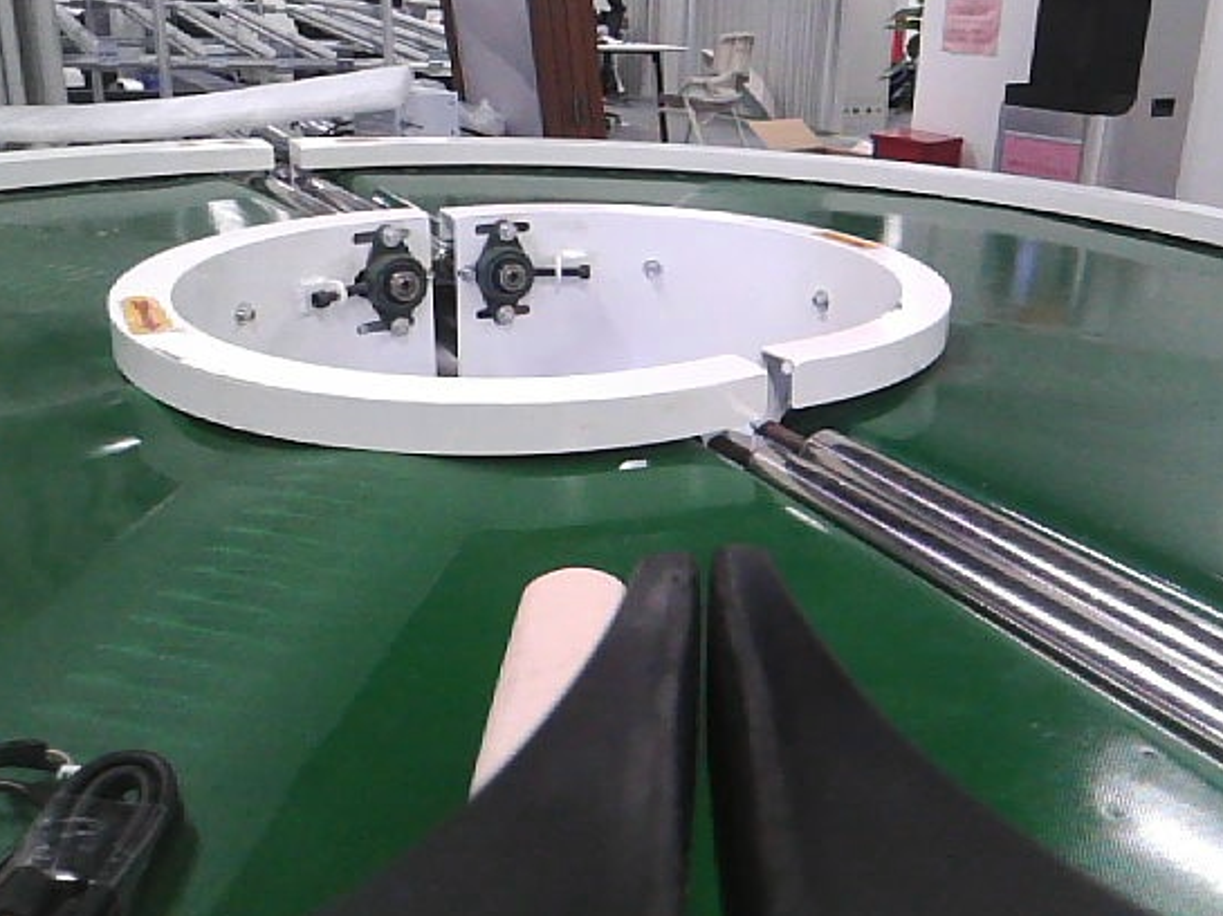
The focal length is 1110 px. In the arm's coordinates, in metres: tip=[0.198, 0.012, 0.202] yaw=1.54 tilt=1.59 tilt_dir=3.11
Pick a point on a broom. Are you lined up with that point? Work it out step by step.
Broom: pixel (548, 672)
Going straight down, the gripper lands at: (700, 629)
Gap right in the picture ≈ -0.038 m
Gap up in the picture ≈ 0.184 m (measured parallel to the ground, though from here the point appears below the landing spot)
Picture right, in the arm's axes = (cos(yaw), sin(yaw)) = (cos(1.54), sin(1.54)) = (0.031, 1.000)
Picture up, in the arm's axes = (-sin(yaw), cos(yaw)) = (-1.000, 0.031)
Move = gap right × picture right + gap up × picture up = -0.038 × (0.031, 1.000) + 0.184 × (-1.000, 0.031) = (-0.185, -0.032) m
Goal = tip + move = (0.198, 0.012) + (-0.185, -0.032) = (0.013, -0.020) m
Length of the move = √((-0.185)² + (-0.032)²) = 0.188 m
Lined up (within 0.02 m)? 0.188 ≥ 0.02, so no
